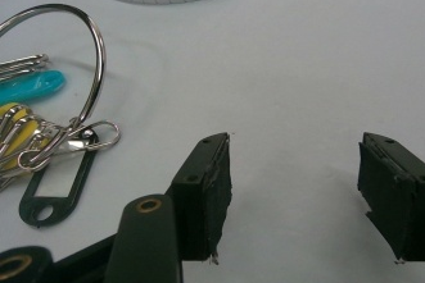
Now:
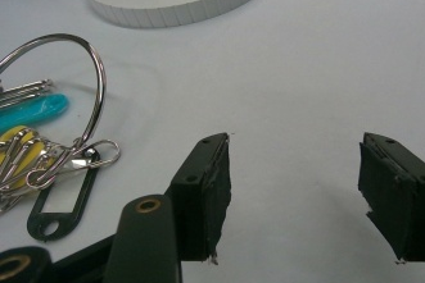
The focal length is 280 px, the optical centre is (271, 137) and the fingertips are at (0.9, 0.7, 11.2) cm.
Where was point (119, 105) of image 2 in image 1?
[119, 85]
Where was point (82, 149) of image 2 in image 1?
[79, 129]
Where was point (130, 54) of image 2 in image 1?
[132, 30]
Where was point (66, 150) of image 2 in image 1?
[61, 130]
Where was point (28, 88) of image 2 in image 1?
[22, 63]
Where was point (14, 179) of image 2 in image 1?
[5, 160]
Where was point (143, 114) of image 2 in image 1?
[144, 95]
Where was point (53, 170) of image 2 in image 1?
[47, 151]
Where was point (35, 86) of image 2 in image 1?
[29, 61]
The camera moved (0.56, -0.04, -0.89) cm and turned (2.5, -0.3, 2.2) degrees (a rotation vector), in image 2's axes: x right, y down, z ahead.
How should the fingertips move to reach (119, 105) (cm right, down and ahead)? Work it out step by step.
Same point in image 1: (119, 85)
Lens distortion: small
With the camera's turn undone = (119, 85) rotated by (-2.5, 0.3, -2.2) degrees = (120, 103)
Parallax in y = 103 - 105 = -2 px, too small to triangulate
Depth by eye ≈ 16.5 cm
Right of the camera = (x - centre x) × depth / focal length = (119 - 271) × 16.5 / 280 = -9.0 cm
Down from the camera = (y - centre y) × depth / focal length = (105 - 137) × 16.5 / 280 = -1.9 cm
From the fingertips = (right, down, depth) - fingertips = (-9.0, -1.9, 16.5) - (0.9, 0.7, 11.2) = (-9.9, -2.6, 5.3) cm
Between the fingers? no
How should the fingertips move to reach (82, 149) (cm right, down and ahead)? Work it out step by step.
Same point in image 1: (79, 129)
Lens distortion: small
With the camera's turn undone = (79, 129) rotated by (-2.5, 0.3, -2.2) degrees = (81, 149)
Parallax in x = 81 - 82 = -1 px, too small to triangulate
Depth by eye ≈ 14.0 cm
Right of the camera = (x - centre x) × depth / focal length = (82 - 271) × 14.0 / 280 = -9.4 cm
Down from the camera = (y - centre y) × depth / focal length = (149 - 137) × 14.0 / 280 = 0.6 cm
From the fingertips = (right, down, depth) - fingertips = (-9.4, 0.6, 14.0) - (0.9, 0.7, 11.2) = (-10.3, -0.1, 2.8) cm
Between the fingers? no
